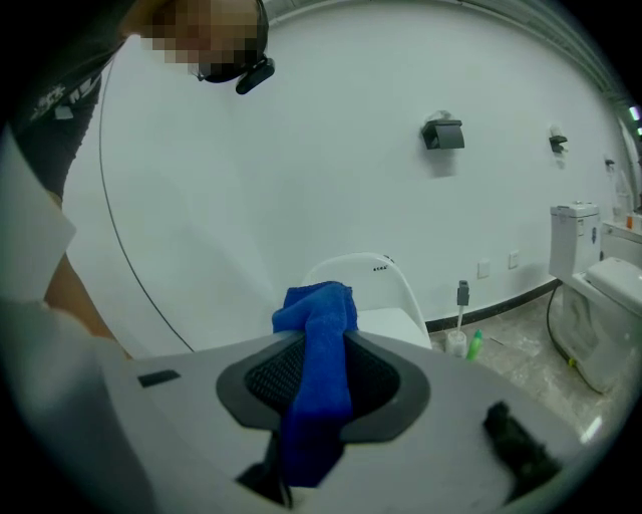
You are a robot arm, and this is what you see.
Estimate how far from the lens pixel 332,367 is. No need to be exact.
roughly 9 cm
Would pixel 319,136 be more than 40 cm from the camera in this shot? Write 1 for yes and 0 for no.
1
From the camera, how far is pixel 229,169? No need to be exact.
roughly 74 cm
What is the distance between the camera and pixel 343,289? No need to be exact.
roughly 12 cm
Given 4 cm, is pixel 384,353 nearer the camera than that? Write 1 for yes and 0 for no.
0
